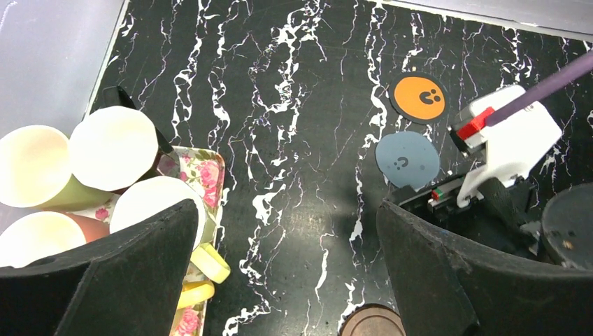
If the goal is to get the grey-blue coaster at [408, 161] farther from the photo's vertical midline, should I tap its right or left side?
Left
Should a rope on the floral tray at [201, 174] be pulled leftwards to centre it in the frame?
No
